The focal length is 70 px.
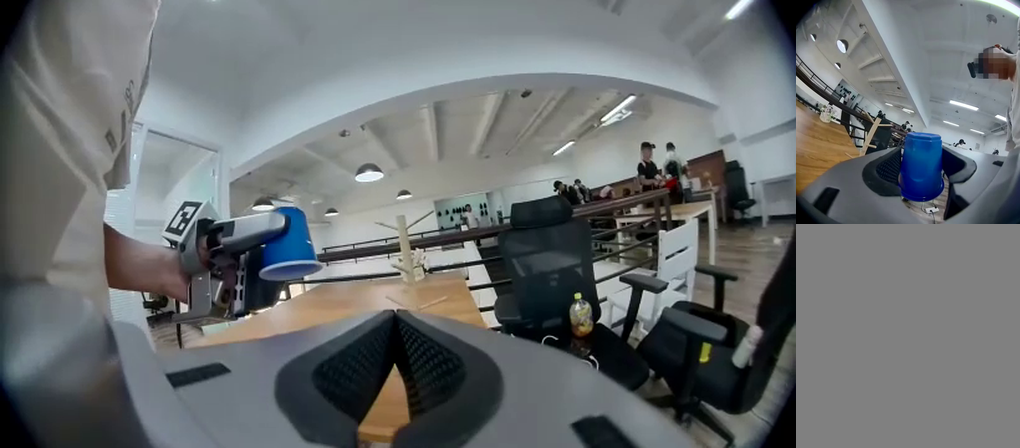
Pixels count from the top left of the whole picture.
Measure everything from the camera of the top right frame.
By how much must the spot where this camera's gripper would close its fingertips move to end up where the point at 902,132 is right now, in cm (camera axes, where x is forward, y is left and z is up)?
(237.6, 26.1, -72.2)

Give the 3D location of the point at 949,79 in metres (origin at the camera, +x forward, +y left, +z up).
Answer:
(2.395, -1.808, 1.481)

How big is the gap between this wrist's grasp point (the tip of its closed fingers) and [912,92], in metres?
2.185

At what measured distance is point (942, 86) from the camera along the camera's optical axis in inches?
114.93

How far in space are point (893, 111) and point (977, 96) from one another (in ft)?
26.662

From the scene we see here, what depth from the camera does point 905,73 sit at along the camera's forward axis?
1.638 m

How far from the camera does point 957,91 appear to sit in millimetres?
2643

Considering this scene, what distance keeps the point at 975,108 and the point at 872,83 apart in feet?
25.927

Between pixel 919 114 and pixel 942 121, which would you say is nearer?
pixel 919 114

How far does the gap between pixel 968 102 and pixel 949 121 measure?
3061 mm

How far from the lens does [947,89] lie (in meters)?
2.878

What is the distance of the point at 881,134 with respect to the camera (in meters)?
1.083

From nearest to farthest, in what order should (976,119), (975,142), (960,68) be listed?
(960,68), (976,119), (975,142)

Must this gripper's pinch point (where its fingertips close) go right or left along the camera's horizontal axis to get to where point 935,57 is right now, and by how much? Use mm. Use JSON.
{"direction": "right", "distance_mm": 954}

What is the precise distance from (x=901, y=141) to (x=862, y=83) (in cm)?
643.9

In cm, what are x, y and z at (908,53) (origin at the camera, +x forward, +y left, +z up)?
(140.7, 4.9, 153.8)

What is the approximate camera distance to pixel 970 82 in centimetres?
133.6

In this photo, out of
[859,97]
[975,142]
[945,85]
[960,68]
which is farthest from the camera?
[859,97]

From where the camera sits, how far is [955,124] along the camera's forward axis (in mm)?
4154

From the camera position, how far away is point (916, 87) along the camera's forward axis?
229.7 cm

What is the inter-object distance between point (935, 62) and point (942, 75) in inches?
24.64

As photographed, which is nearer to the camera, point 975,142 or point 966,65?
point 966,65

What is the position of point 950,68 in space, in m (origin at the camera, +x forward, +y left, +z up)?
(2.006, -1.604, 1.739)

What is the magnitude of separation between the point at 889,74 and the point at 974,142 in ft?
29.652

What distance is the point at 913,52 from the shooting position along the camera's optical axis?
1.544 m

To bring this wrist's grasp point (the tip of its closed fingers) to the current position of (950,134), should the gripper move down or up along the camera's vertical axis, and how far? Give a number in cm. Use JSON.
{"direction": "down", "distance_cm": 203.0}

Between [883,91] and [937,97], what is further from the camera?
[883,91]
